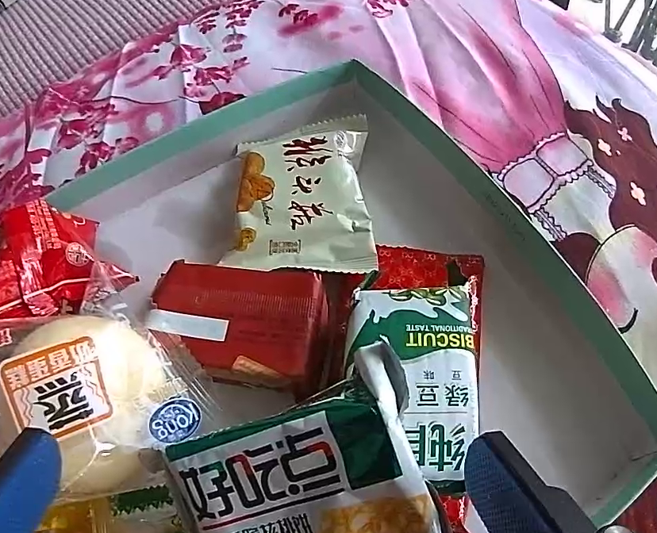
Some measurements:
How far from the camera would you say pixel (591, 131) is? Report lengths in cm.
Approx. 24.4 centimetres
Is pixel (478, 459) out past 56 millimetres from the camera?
Yes
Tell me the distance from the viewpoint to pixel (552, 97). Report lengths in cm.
Approx. 25.8 centimetres
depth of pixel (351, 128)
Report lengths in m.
Approx. 0.230 metres
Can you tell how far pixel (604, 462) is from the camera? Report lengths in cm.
Approx. 15.6 centimetres
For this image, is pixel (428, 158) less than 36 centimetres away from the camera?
Yes
